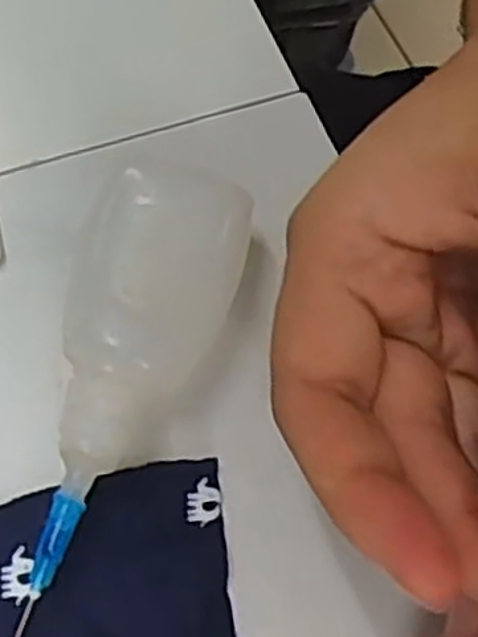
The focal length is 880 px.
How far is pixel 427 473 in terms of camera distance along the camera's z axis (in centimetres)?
15.6

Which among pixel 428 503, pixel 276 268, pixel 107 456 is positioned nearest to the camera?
pixel 428 503

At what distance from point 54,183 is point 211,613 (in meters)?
0.10

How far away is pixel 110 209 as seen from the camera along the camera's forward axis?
0.19 metres

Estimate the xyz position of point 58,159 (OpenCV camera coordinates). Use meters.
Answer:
(-0.045, -0.040, 0.214)

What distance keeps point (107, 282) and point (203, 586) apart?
63mm

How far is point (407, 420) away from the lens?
0.16 metres

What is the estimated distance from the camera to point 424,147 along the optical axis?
0.17 meters

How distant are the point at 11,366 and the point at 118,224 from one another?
1.58 inches

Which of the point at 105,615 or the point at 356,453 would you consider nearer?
the point at 356,453

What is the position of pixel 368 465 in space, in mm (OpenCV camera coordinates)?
(21, 24, 152)

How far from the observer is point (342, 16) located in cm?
92.4

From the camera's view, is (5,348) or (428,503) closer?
(428,503)

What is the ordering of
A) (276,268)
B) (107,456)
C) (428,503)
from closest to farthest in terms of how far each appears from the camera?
(428,503)
(107,456)
(276,268)

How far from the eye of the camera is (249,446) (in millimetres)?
195

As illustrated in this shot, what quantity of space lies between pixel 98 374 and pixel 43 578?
0.128 feet

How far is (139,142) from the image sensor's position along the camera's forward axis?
22.0 cm

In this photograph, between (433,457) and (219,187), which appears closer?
(433,457)

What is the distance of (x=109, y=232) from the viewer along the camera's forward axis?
18.4 centimetres

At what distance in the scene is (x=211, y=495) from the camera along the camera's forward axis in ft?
0.62

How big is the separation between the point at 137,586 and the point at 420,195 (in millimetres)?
94

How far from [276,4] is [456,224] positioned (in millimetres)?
770

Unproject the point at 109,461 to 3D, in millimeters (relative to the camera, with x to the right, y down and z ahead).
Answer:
(-26, 28, 175)
